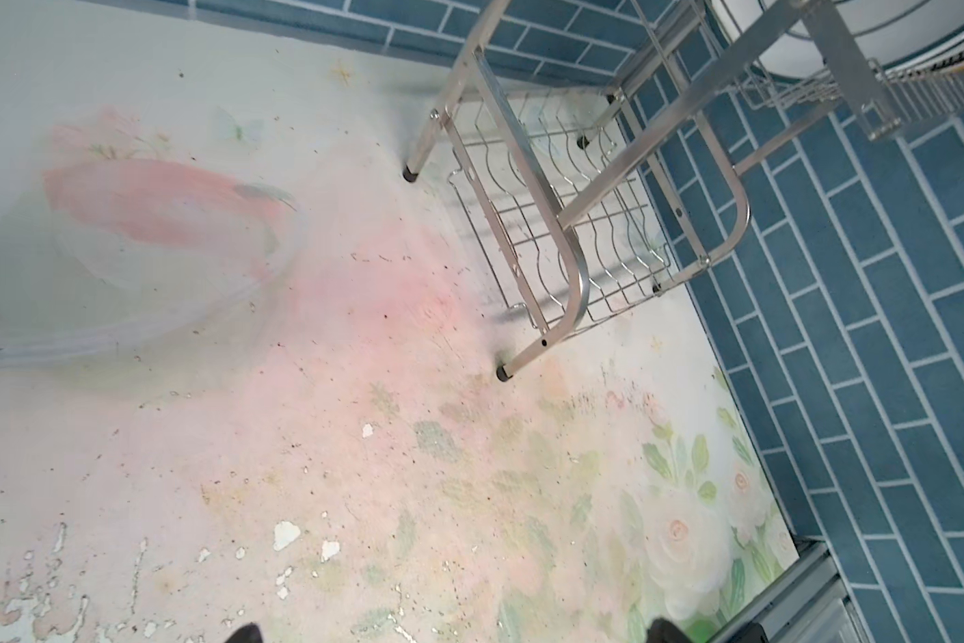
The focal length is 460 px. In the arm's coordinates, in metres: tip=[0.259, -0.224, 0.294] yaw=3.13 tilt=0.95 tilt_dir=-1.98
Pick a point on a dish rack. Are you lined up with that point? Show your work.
Dish rack: pixel (571, 217)
Going straight down, the gripper lands at: (267, 585)
Gap right in the image ≈ 0.158 m
Gap up in the image ≈ 0.233 m
Image right, in the arm's axes = (cos(yaw), sin(yaw)) = (cos(3.13), sin(3.13)) = (-1.000, 0.012)
Image up, in the arm's axes = (-sin(yaw), cos(yaw)) = (-0.012, -1.000)
Move = gap right × image right + gap up × image up = 0.158 × (-1.000, 0.012) + 0.233 × (-0.012, -1.000) = (-0.161, -0.231) m
New position = tip + move = (0.259, -0.224) + (-0.161, -0.231) = (0.098, -0.455) m
Length of the move = √((-0.161)² + (-0.231)²) = 0.282 m
Lined up (within 0.02 m)? 0.282 ≥ 0.02, so no
